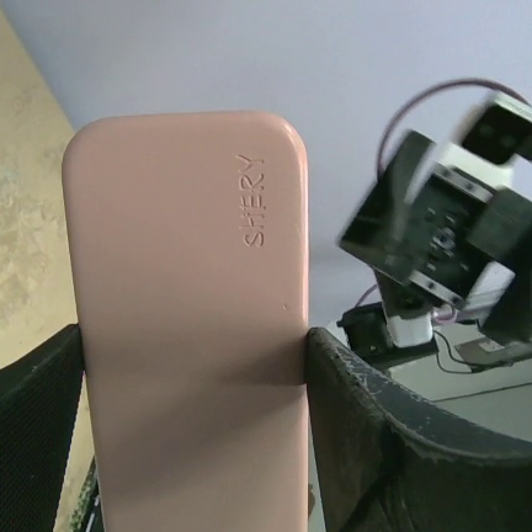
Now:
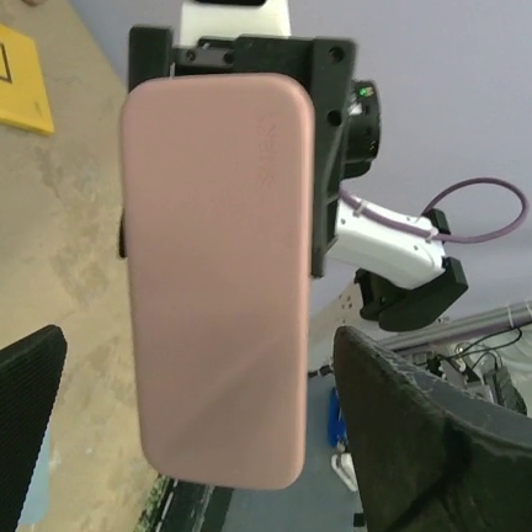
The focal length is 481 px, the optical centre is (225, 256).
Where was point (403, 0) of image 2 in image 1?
[331, 31]
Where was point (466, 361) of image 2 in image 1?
hidden
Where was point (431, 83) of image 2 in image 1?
[349, 111]
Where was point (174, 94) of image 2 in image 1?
moved
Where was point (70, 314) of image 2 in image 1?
out of view
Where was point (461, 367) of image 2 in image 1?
hidden
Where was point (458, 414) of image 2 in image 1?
on the gripper
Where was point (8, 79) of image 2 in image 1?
out of view
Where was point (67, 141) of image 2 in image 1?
out of view
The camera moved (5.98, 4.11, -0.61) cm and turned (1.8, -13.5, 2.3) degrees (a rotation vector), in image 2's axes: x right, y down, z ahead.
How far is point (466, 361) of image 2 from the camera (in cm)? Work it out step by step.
In image 1: hidden, so can't triangulate
Depth by eye ≈ 104.7 cm
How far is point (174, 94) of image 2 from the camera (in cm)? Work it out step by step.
In image 1: it moved, so can't triangulate
Depth by eye ≈ 16.1 cm
